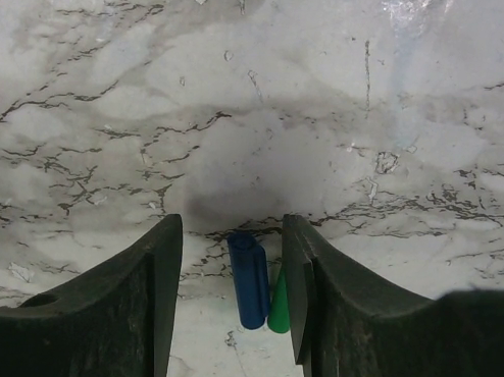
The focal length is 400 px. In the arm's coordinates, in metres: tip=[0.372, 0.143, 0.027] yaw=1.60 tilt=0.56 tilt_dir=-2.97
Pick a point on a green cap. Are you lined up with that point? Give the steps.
Green cap: at (280, 315)
Where the gripper would land: (235, 209)
Offset right in the image ≈ 0.019 m
Offset up in the image ≈ -0.043 m
Image right, in the arm's axes = (cos(yaw), sin(yaw)) = (cos(1.60), sin(1.60)) = (-0.029, 1.000)
Image up, in the arm's axes = (-sin(yaw), cos(yaw)) = (-1.000, -0.029)
Move = offset right × image right + offset up × image up = 0.019 × (-0.029, 1.000) + (-0.043) × (-1.000, -0.029) = (0.042, 0.020) m
Target = tip + move = (0.372, 0.143) + (0.042, 0.020) = (0.414, 0.163) m
Length of the move = √(0.042² + 0.020²) = 0.047 m
Lined up (within 0.02 m)? 0.047 ≥ 0.02, so no
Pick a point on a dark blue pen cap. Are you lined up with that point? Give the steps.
Dark blue pen cap: at (247, 254)
Where the gripper would land: (235, 209)
Offset right in the image ≈ 0.006 m
Offset up in the image ≈ -0.014 m
Image right, in the arm's axes = (cos(yaw), sin(yaw)) = (cos(1.60), sin(1.60)) = (-0.029, 1.000)
Image up, in the arm's axes = (-sin(yaw), cos(yaw)) = (-1.000, -0.029)
Move = offset right × image right + offset up × image up = 0.006 × (-0.029, 1.000) + (-0.014) × (-1.000, -0.029) = (0.014, 0.006) m
Target = tip + move = (0.372, 0.143) + (0.014, 0.006) = (0.386, 0.149) m
Length of the move = √(0.014² + 0.006²) = 0.015 m
Lined up (within 0.02 m)? 0.015 < 0.02, so yes
